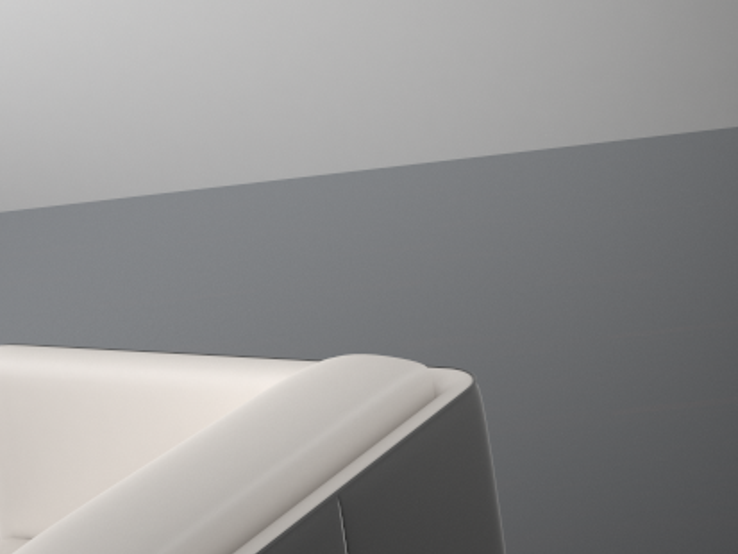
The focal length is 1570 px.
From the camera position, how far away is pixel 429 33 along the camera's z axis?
261 inches

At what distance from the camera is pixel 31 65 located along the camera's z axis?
6.89m

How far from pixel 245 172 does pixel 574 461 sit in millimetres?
3630

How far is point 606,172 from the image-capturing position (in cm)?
611

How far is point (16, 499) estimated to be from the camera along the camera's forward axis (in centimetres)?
257

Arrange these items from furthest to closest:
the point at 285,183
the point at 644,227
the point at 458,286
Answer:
the point at 285,183 → the point at 644,227 → the point at 458,286

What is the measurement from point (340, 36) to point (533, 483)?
3.58 m

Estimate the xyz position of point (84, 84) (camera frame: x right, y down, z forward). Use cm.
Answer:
(-123, -82, 688)

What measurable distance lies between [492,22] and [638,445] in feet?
11.0

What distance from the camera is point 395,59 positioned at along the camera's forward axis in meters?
6.68

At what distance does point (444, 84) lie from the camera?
669 cm

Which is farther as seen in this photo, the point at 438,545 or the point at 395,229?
the point at 395,229

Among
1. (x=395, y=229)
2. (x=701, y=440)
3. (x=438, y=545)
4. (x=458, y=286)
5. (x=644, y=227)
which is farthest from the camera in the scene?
(x=395, y=229)

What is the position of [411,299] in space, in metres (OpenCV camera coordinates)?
(0.13, 0.06, 4.86)

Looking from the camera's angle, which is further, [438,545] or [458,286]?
[458,286]

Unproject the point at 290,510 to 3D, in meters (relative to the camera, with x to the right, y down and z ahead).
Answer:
(-0.08, 0.24, 1.78)

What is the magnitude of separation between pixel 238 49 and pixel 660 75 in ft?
5.92

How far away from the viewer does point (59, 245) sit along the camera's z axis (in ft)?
20.6

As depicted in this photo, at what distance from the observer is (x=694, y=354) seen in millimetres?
4020

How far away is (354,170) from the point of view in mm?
6837

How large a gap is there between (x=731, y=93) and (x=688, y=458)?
342 centimetres

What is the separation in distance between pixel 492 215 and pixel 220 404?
3497 millimetres
